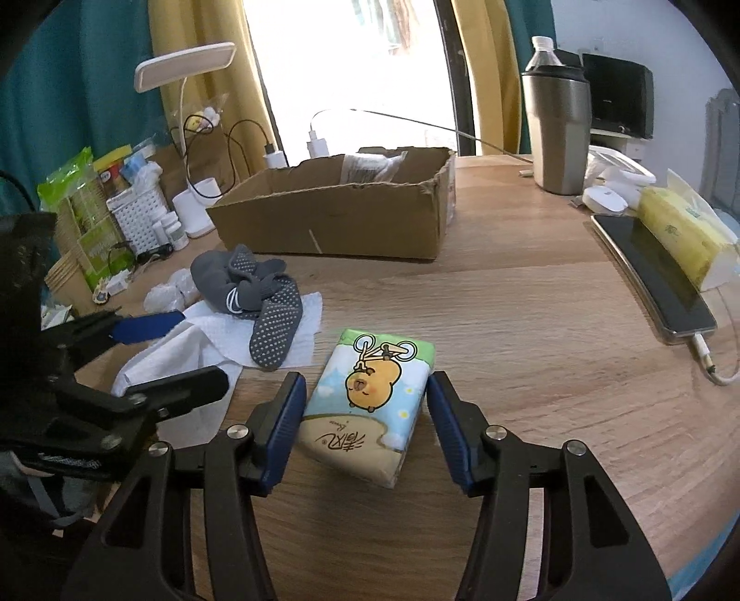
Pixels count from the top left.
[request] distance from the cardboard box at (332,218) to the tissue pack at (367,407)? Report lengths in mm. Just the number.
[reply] 163
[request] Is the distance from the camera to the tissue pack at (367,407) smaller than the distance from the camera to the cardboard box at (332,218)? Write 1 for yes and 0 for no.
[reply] 1
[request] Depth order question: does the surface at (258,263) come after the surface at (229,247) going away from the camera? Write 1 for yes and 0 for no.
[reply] 0
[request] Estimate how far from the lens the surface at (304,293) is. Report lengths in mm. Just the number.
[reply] 231
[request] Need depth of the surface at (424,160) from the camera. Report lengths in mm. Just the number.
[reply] 272
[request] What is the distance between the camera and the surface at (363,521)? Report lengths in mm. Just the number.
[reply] 99
